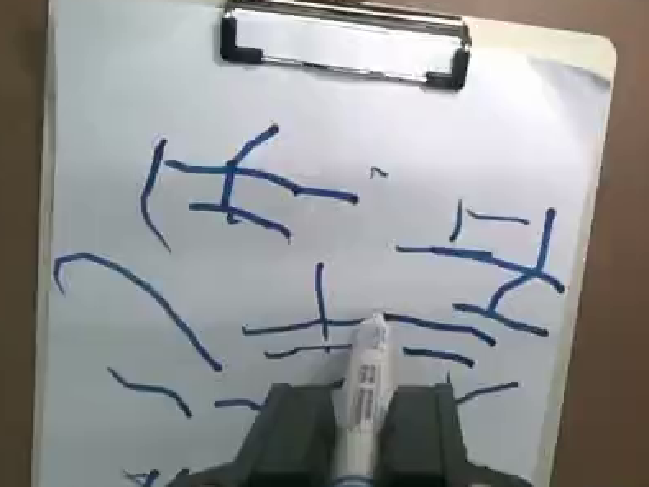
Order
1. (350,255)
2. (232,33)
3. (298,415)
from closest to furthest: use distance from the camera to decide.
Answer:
(298,415) → (232,33) → (350,255)

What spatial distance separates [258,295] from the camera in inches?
10.44

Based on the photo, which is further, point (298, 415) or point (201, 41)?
point (201, 41)

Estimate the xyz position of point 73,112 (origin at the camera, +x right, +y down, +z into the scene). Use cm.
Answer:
(-9.4, -5.0, 25.1)

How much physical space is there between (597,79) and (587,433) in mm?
157

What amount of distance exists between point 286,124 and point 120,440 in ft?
0.484

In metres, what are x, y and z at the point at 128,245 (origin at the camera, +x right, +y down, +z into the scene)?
(-0.076, 0.001, 0.262)

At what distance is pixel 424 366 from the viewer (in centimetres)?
27.1

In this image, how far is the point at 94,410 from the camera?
27.5 cm

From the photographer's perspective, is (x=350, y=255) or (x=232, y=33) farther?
(x=350, y=255)

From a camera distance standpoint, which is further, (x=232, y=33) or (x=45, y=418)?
(x=45, y=418)

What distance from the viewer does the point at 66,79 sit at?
249mm

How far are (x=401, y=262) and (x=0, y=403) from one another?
173 millimetres

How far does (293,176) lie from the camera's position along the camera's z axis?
25.6 cm

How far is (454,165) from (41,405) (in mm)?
194

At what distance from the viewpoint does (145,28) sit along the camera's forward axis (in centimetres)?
24.5

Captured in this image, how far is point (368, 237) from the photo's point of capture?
26.0cm

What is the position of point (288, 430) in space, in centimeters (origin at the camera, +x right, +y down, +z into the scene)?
(-0.7, 3.6, 12.8)

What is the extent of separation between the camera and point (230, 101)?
25.0 centimetres

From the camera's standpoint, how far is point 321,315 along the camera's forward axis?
267 mm

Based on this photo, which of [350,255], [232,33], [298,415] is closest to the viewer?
[298,415]

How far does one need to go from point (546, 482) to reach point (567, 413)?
0.110 ft

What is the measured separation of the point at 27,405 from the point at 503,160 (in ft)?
0.719
